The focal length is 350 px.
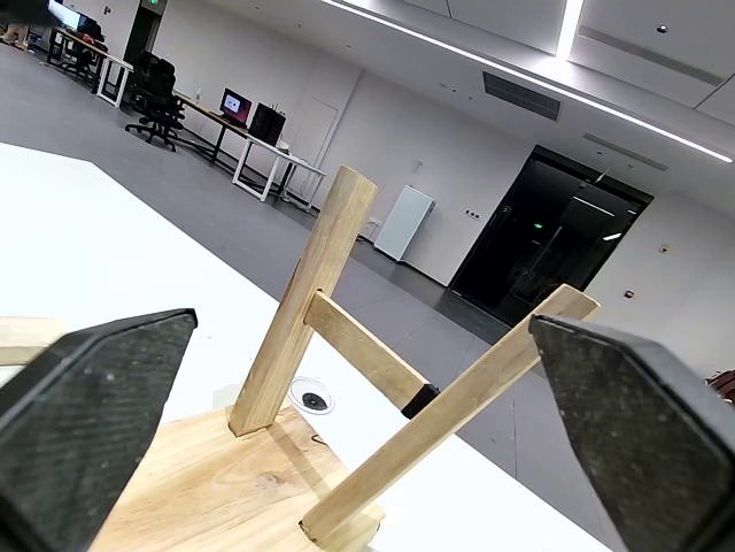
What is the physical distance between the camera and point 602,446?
66mm

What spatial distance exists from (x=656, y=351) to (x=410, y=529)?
29.4cm

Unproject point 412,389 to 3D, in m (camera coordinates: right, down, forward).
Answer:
(0.029, 0.058, 0.217)

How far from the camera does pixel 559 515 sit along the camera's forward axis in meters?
0.409

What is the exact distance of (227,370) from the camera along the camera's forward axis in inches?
13.81

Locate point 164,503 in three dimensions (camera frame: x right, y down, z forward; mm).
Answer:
(-113, 116, 195)

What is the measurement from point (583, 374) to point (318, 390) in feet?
1.166

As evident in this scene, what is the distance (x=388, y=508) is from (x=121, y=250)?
450mm

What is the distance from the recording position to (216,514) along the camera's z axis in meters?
0.204

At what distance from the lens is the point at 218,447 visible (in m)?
0.245

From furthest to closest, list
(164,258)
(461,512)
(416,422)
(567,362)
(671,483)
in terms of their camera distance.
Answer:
1. (164,258)
2. (461,512)
3. (416,422)
4. (567,362)
5. (671,483)

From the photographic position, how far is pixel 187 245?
578 mm

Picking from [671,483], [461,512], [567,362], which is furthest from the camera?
[461,512]

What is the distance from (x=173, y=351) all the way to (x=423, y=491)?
326 millimetres

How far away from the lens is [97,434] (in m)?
0.058

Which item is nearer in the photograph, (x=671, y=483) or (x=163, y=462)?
(x=671, y=483)

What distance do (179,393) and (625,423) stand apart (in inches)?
12.31

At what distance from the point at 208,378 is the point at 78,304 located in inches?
5.73

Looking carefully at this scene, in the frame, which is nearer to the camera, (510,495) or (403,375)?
(403,375)

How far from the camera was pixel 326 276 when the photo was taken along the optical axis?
26.9 centimetres

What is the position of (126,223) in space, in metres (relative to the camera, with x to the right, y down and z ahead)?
(-0.370, -0.112, 0.539)

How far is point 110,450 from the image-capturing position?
61 millimetres
